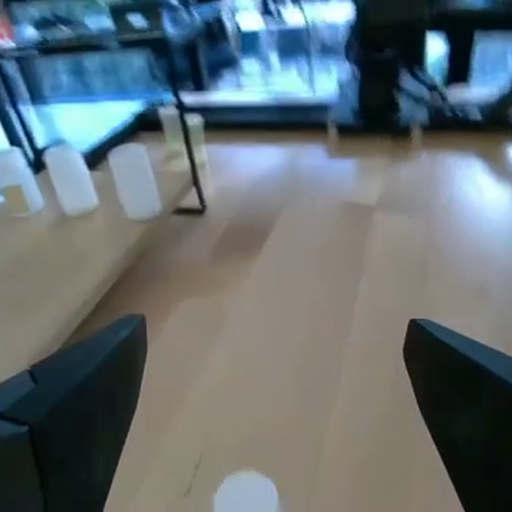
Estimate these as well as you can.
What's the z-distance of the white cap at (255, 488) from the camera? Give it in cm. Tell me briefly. The white cap at (255, 488) sits 19.0 centimetres from the camera.
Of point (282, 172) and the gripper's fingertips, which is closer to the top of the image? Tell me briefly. Point (282, 172) is closer to the top edge than the gripper's fingertips.
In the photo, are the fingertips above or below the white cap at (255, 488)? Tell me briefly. The fingertips appear above the white cap at (255, 488) in the photo.
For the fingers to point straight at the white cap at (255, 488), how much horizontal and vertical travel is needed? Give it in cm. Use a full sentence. Aligning the claw with the white cap at (255, 488) in the end effector's frame takes 0.2 centimetres to the left and 9.9 centimetres down.
